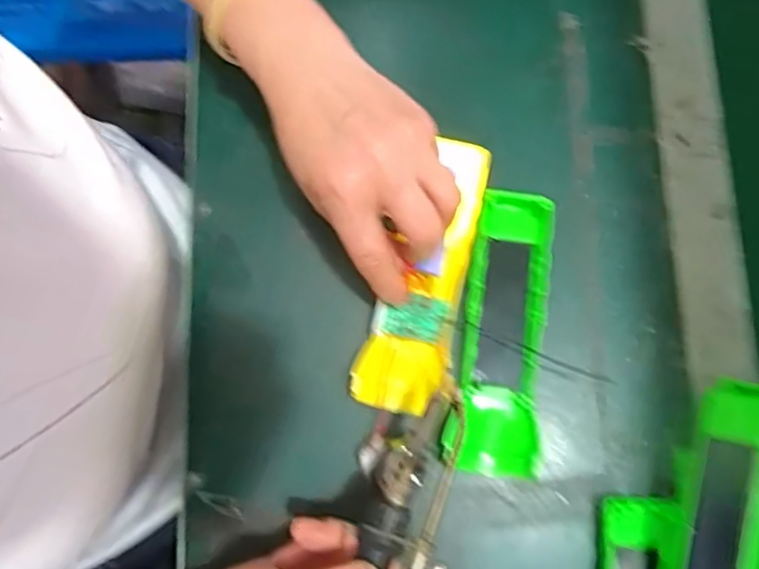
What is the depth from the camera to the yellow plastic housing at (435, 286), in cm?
36.1
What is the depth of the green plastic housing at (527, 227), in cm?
36.6
